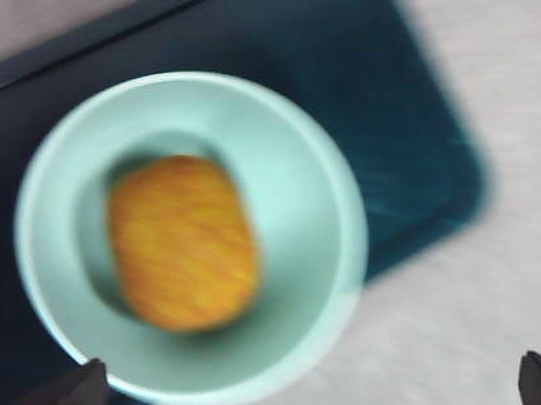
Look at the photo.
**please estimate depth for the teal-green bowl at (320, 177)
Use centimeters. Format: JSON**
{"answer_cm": 23.2}

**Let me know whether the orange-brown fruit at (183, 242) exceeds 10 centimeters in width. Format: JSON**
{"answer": false}

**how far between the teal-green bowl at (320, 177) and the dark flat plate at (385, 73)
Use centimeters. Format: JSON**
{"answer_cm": 8.5}

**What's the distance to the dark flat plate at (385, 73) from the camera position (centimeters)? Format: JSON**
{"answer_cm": 28.9}

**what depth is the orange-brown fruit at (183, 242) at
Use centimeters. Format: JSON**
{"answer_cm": 22.6}

